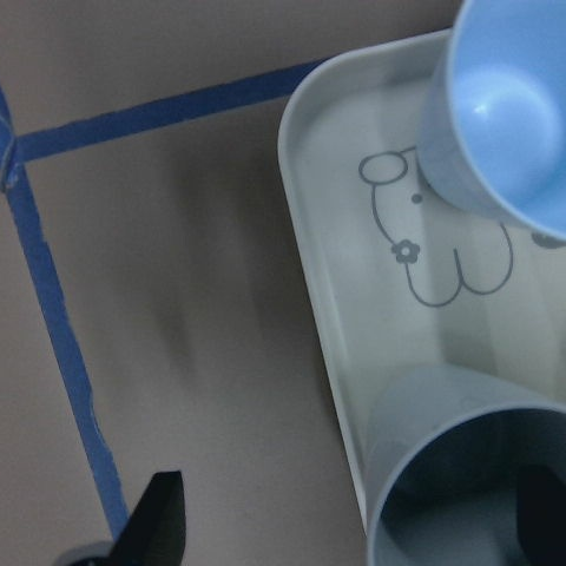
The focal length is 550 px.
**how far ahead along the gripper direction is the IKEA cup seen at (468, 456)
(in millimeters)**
48 mm

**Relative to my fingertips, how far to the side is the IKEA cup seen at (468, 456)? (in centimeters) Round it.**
5 cm to the right

